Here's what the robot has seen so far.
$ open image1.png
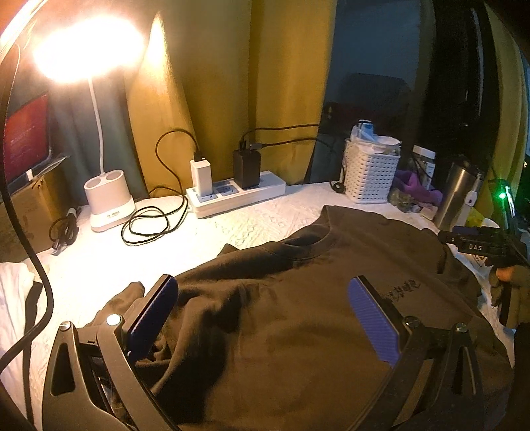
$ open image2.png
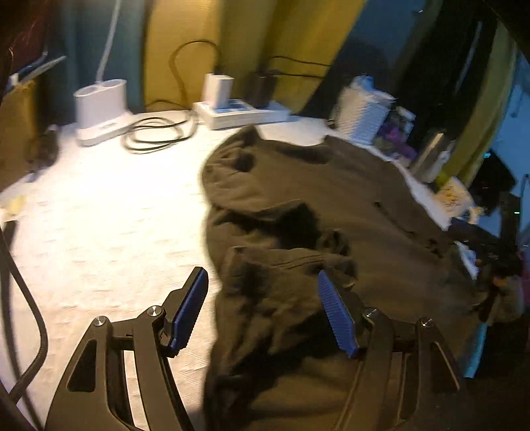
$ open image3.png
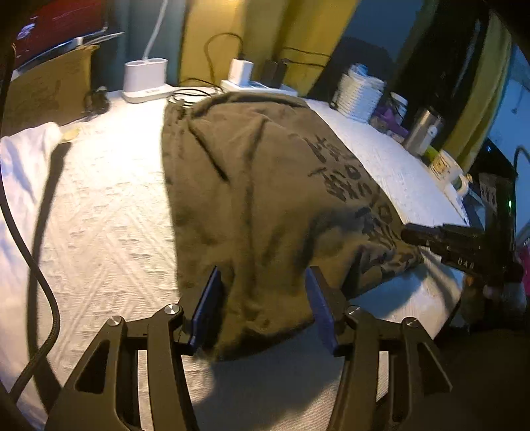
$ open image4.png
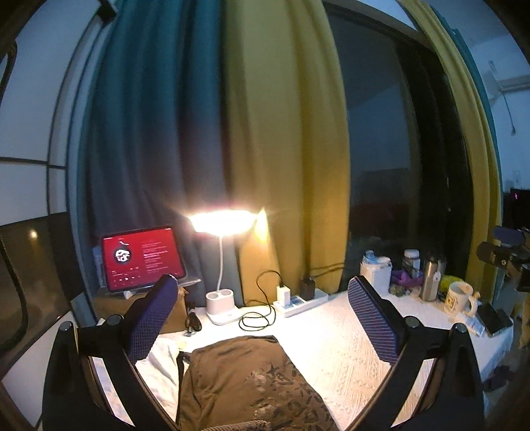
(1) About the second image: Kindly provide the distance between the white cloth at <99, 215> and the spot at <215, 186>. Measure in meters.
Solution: 0.126 meters
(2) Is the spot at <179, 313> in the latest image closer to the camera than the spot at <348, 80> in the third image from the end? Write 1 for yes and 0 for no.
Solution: 0
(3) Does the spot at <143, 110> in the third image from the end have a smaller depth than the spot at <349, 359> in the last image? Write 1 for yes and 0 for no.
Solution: 1
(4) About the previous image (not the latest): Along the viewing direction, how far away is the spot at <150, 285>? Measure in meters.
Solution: 0.115 meters
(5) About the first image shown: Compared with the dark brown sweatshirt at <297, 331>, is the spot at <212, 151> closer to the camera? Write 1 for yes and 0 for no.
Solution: 0
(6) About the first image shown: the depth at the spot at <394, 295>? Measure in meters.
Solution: 0.211 meters
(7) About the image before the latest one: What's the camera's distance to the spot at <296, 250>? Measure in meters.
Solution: 0.131 meters
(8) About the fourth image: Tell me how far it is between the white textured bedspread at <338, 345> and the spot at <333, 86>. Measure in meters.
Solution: 0.735 meters
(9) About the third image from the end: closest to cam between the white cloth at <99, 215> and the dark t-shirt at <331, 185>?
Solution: The white cloth
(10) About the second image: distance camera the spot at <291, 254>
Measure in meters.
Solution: 0.157 meters
